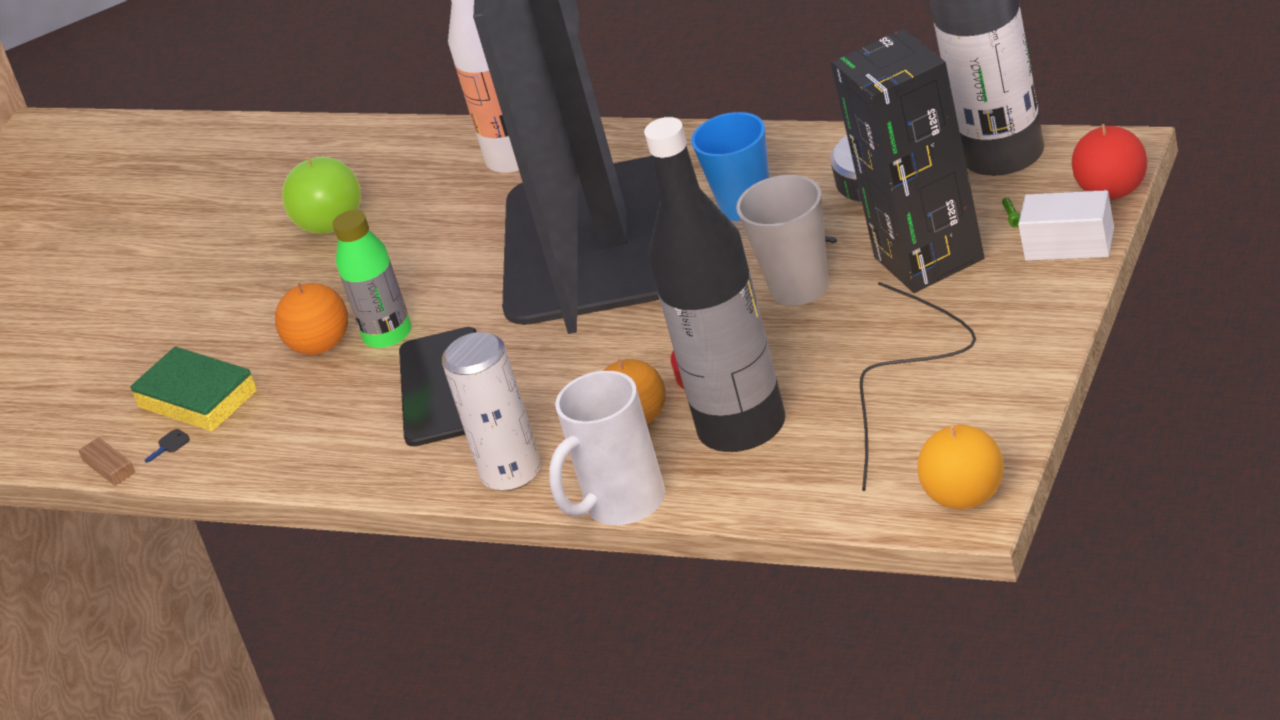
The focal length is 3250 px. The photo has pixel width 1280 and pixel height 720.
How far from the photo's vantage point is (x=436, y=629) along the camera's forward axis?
4.03m

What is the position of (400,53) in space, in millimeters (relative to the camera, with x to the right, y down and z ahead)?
(-379, -485, 5142)

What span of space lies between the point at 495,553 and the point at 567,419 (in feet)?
5.06

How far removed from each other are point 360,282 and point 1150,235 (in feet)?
5.68

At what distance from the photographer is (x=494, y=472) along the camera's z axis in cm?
269.9

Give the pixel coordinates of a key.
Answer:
(170, 443)

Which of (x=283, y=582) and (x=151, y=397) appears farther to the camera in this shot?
(x=283, y=582)

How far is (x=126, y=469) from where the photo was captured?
2.84 m

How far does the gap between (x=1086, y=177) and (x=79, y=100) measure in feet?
9.08

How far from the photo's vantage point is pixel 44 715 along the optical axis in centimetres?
349.7

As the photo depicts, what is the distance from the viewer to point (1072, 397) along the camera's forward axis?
265.2 cm

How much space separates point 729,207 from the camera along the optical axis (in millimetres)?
2939

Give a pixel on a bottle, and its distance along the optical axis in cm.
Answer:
[370,282], 287.4 cm

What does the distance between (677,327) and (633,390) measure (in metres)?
0.07

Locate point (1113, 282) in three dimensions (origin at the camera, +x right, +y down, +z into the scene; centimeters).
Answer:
(40.1, -6.6, 275.5)

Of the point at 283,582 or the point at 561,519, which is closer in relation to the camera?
the point at 561,519

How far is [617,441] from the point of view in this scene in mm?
2597

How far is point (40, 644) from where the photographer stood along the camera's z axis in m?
3.48

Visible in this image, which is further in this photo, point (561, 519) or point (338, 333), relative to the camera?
point (338, 333)
